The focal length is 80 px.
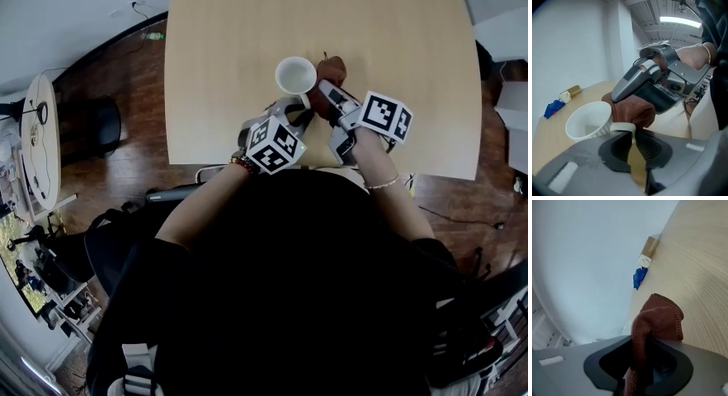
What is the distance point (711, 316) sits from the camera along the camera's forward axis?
0.085 meters

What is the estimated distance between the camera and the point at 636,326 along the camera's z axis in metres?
0.093

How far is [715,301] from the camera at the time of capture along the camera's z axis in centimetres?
8.5

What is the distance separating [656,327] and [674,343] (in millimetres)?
27

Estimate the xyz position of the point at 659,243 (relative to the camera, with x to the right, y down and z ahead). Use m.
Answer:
(0.214, -0.416, 0.517)

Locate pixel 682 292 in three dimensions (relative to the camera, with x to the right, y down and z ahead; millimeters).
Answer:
(122, -12, 168)

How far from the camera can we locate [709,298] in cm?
9.7

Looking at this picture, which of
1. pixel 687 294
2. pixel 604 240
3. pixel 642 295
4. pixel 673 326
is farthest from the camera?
pixel 604 240

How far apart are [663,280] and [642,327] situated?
24.5 cm

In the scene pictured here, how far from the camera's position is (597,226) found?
0.545 m

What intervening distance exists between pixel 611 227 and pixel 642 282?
1.761 feet

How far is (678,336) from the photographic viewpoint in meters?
0.090

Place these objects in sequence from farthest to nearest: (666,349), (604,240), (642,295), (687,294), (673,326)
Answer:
(604,240)
(642,295)
(687,294)
(673,326)
(666,349)

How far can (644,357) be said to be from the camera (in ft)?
0.297

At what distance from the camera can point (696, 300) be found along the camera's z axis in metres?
0.123

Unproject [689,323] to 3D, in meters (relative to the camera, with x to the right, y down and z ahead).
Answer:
(0.106, 0.047, 0.121)

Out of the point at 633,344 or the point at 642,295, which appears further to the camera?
the point at 642,295

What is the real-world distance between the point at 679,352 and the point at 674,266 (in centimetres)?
26.1

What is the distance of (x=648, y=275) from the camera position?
0.496 m

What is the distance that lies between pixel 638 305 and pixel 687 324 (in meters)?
0.358

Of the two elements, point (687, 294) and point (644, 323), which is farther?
point (687, 294)

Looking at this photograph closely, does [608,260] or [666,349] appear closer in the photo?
[666,349]

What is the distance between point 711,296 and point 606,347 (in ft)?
0.525
